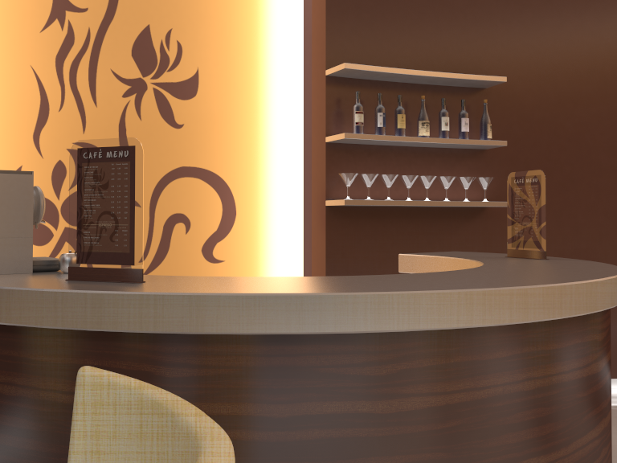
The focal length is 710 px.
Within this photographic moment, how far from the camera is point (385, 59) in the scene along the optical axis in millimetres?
4908

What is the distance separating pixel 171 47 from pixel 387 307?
11.9 ft

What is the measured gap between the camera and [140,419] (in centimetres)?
117

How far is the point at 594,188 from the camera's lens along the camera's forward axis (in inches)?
213

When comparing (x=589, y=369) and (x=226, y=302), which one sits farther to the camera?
(x=589, y=369)

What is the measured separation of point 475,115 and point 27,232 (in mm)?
3655

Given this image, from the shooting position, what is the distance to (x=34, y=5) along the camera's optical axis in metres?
4.35

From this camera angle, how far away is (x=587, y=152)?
5.40 m

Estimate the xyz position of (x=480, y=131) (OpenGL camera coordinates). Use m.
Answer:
(1.21, 0.71, -5.05)

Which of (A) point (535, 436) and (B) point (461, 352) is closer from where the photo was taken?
(B) point (461, 352)

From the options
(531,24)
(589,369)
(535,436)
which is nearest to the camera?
(535,436)

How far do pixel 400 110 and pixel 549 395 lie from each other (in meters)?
2.97

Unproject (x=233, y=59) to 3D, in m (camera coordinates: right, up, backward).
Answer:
(-0.55, 1.26, -5.17)

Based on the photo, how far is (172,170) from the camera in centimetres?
490

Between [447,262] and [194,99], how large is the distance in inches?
92.6

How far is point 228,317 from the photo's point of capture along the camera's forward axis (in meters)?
1.73

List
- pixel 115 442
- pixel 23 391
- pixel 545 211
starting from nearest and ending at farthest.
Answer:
1. pixel 115 442
2. pixel 23 391
3. pixel 545 211

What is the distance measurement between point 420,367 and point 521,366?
34cm

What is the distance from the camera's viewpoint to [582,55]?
539 centimetres

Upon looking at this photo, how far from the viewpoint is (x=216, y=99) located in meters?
5.09

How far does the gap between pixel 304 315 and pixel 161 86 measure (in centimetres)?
348

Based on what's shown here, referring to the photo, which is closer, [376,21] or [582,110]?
[376,21]

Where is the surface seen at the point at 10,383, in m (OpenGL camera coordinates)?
(-0.81, -0.41, -1.93)
